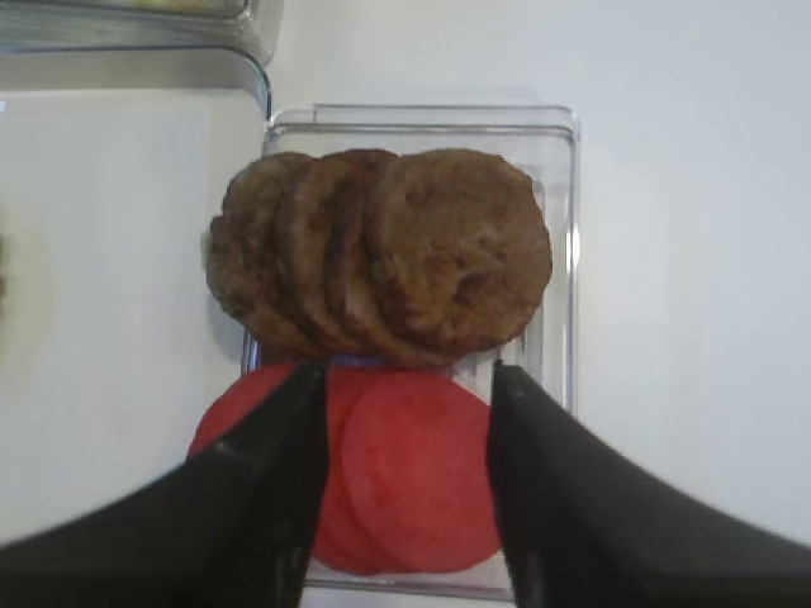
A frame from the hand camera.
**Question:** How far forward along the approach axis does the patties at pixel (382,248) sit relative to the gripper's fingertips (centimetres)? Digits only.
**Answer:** 12.2

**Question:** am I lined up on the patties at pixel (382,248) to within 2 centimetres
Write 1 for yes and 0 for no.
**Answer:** 1

